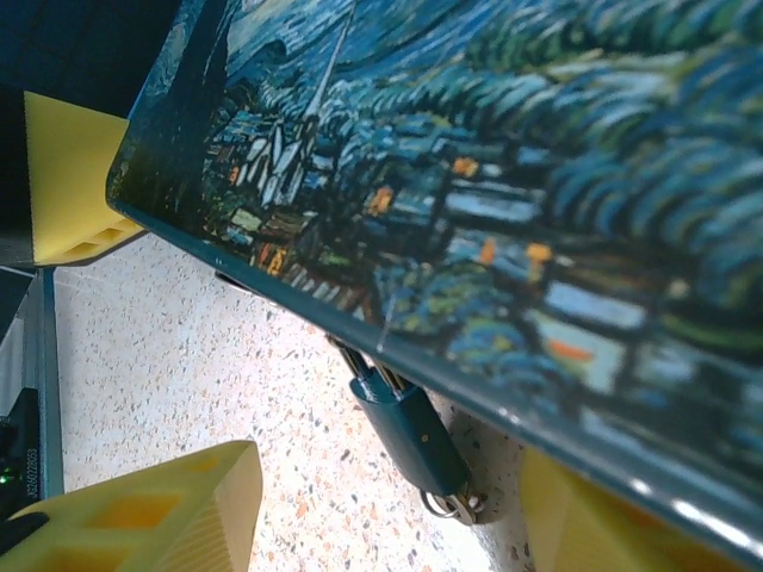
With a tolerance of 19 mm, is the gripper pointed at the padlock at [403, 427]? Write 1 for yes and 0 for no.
1
